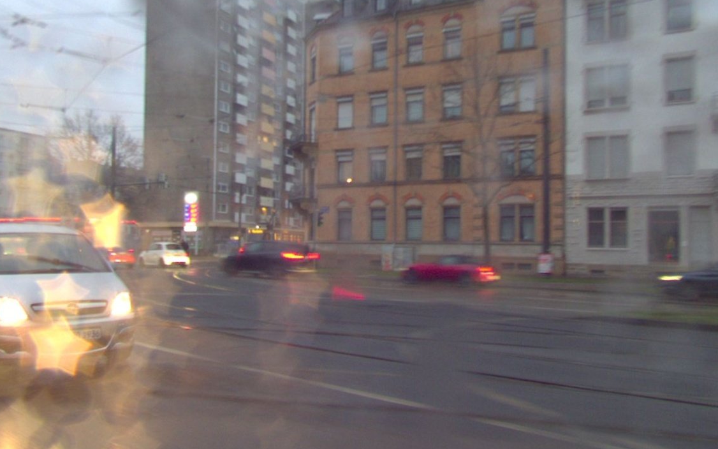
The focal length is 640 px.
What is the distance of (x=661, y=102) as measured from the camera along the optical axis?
31983mm

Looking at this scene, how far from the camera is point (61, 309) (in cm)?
719

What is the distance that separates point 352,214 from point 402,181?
12.5ft

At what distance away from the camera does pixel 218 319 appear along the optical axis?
12195 millimetres

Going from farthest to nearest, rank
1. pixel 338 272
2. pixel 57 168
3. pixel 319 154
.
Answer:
pixel 57 168 > pixel 319 154 > pixel 338 272

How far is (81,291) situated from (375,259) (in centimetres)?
3160

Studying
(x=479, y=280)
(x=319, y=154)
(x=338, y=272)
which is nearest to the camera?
(x=479, y=280)

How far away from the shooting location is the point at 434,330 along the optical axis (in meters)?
11.1

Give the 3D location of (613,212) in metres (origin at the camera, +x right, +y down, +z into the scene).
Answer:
(12.96, -0.60, 33.00)

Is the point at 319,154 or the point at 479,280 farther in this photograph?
the point at 319,154

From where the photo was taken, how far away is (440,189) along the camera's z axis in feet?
122

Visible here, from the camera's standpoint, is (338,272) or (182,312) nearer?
(182,312)

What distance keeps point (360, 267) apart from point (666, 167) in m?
17.5

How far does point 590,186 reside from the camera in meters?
33.4

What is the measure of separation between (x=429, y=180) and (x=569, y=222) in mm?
8103

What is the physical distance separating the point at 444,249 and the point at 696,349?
89.6 feet

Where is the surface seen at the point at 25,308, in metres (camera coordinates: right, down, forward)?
(-3.79, 0.93, 7.09)

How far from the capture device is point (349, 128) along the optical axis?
40.2 meters

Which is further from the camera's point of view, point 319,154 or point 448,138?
point 319,154

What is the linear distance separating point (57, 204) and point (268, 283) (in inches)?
1517

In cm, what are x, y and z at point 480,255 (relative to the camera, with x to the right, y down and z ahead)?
(674, 165, 3571)

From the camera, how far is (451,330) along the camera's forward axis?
1128 cm

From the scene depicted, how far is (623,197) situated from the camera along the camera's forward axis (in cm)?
3259
